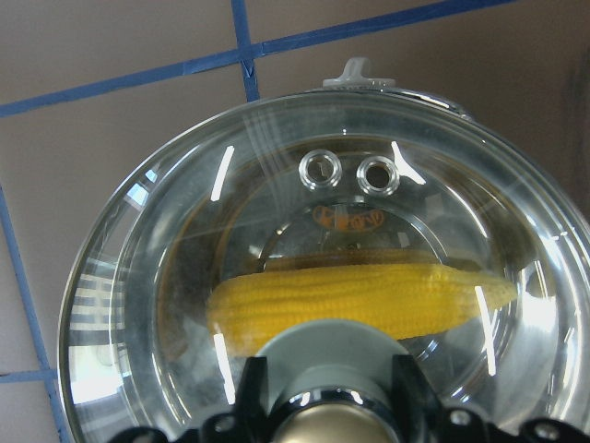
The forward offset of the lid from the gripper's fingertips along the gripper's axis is 4.0 inches.
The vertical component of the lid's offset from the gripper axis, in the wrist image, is 2.3 inches up.
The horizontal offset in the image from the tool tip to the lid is 1.2 inches right.
